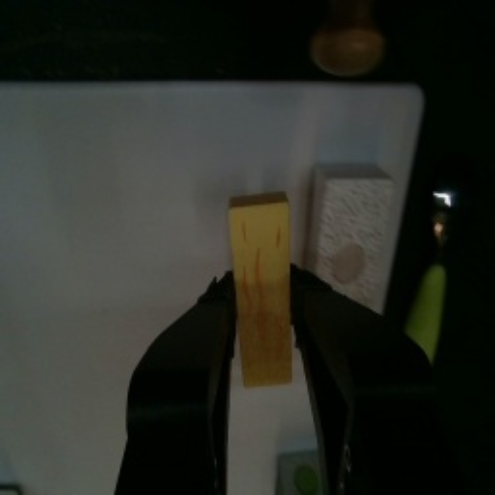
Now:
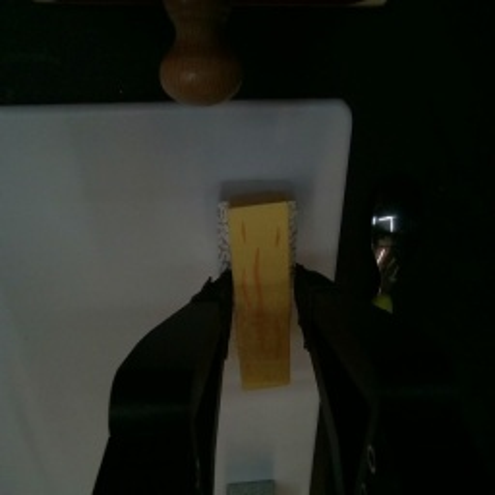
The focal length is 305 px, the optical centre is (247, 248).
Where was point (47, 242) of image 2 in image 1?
[129, 213]
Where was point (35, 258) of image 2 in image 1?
[116, 228]
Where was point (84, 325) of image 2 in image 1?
[155, 295]
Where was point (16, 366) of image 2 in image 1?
[84, 336]
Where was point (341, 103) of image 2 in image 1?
[414, 87]
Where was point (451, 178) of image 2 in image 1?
out of view
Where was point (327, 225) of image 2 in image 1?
[391, 200]
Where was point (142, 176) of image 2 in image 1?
[228, 150]
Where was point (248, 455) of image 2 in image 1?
[296, 422]
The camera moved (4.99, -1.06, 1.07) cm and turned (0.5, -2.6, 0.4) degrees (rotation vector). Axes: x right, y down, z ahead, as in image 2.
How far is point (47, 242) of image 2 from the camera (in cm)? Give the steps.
Match in image 1: (129, 213)
Lens distortion: small, but non-square pixels can throw off triangulation
Depth by eye ≈ 16.3 cm
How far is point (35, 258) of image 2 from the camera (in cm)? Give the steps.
Match in image 1: (116, 228)
Lens distortion: small
Corrected for the turn = (116, 228) rotated by (-0.5, 2.6, -0.4) degrees = (132, 232)
Disparity in x = 132 - 35 = 97 px
Pixels from centre = 132 - 247 = -115 px
Depth = (focal length × move right - pixels from centre × move ahead) / disparity = (305 × 4.99 - (-115) × 1.07) / 97 = (1521.95 - (-123.05)) / 97 = 1645 / 97 = 17.0 cm
